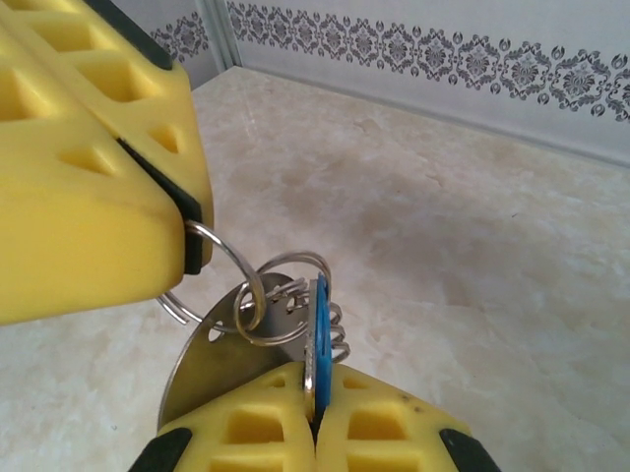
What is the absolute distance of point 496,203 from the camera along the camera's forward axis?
0.43 m

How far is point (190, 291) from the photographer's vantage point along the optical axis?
0.41 metres

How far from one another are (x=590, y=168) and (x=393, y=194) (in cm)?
22.7

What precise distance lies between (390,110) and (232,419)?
57.7cm

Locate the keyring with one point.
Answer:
(219,264)

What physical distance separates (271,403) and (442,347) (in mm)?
289

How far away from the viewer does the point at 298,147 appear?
555 millimetres

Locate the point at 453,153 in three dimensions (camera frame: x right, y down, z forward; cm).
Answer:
(17.7, -11.1, 49.6)

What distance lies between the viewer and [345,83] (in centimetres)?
66.6

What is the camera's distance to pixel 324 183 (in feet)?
1.62

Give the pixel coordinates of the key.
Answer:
(317, 335)

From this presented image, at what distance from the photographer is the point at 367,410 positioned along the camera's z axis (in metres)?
0.07

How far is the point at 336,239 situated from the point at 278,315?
0.31m

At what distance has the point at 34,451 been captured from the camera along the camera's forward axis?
32.0cm

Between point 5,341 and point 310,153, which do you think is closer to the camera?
point 5,341

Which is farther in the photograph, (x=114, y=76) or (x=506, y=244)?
(x=506, y=244)

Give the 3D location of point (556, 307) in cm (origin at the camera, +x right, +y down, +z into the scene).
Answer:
(21.2, 5.9, 33.7)

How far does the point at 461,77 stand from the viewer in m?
0.53

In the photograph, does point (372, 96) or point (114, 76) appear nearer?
point (114, 76)

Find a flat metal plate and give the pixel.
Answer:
(202,369)
